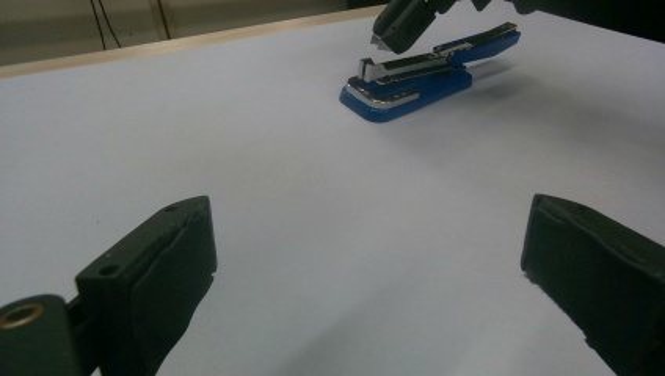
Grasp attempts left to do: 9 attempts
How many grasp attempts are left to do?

There are 9 grasp attempts left to do.

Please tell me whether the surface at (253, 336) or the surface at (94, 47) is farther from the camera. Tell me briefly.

The surface at (94, 47).

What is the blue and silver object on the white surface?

A stapler.

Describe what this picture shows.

A blue stapler lies open on a white table, with dark gripper fingers at the lower left and right and another dark device near the stapler at the top.

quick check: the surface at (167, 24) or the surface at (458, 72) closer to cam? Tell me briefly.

The surface at (458, 72), it seems.

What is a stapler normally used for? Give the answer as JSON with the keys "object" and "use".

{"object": "stapler", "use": "fastening sheets of paper together"}

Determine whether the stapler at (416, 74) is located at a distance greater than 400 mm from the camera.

no

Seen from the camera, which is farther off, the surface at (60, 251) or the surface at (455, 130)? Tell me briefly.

The surface at (455, 130), by depth.

